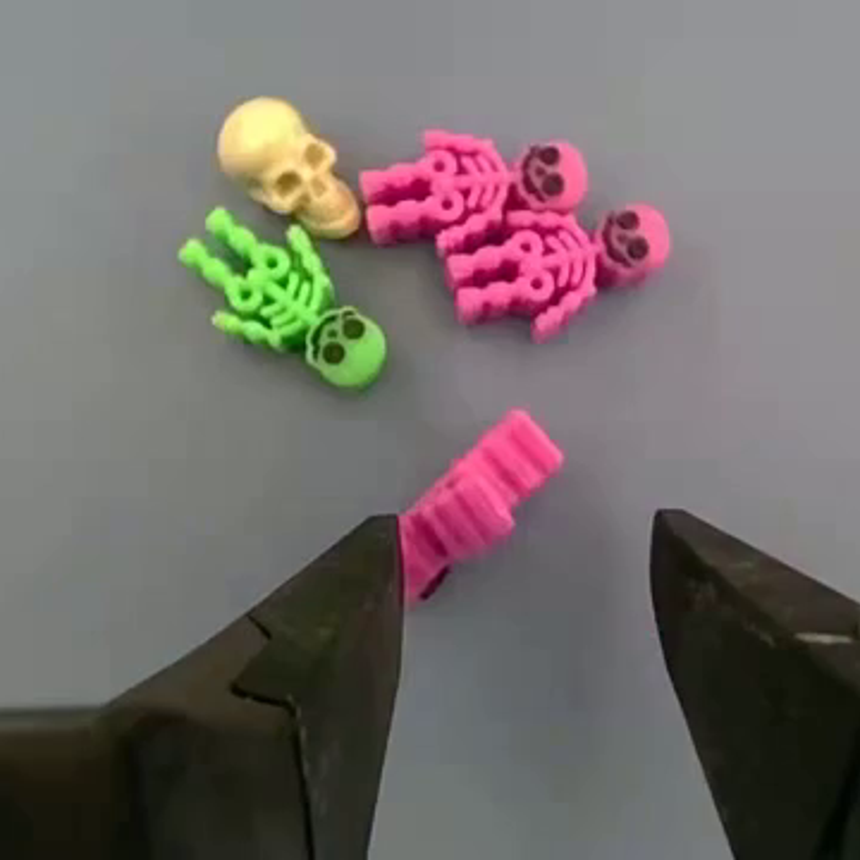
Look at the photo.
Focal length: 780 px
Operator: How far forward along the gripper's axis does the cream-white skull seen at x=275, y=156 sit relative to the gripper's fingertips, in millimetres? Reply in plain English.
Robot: Projected onto the approach axis, the distance from the fingertips to the cream-white skull seen at x=275, y=156 comes to 28 mm.
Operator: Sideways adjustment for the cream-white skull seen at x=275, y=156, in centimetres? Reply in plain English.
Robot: In the left-right direction, the cream-white skull seen at x=275, y=156 is displaced from the claw by 3.6 cm left.
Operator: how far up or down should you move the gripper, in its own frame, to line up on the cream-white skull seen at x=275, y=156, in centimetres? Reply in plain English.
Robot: In the gripper's frame, the vertical correction needed to align with the cream-white skull seen at x=275, y=156 is 5.3 cm up.
